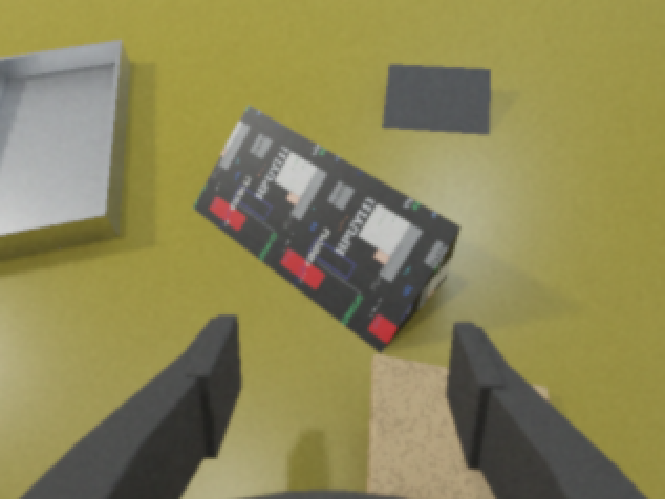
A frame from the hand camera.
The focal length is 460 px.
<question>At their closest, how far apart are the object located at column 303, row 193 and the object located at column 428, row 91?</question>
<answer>2.8 inches</answer>
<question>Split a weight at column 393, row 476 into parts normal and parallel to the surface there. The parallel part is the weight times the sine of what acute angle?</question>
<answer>17 degrees</answer>
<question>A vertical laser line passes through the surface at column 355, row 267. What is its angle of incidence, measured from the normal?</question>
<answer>37 degrees</answer>
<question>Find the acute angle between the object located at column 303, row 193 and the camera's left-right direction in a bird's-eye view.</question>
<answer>42 degrees</answer>
